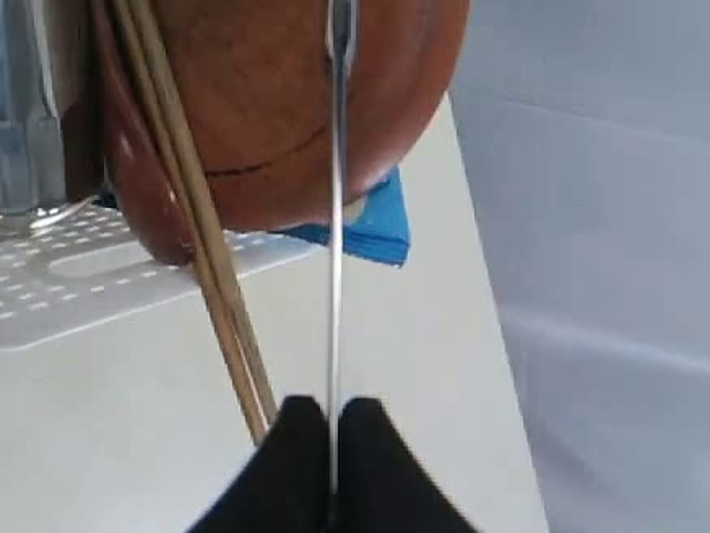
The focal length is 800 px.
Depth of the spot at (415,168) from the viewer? ~49 cm
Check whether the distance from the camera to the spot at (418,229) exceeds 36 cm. yep
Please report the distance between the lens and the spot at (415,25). ~20 cm
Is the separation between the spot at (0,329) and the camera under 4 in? nope
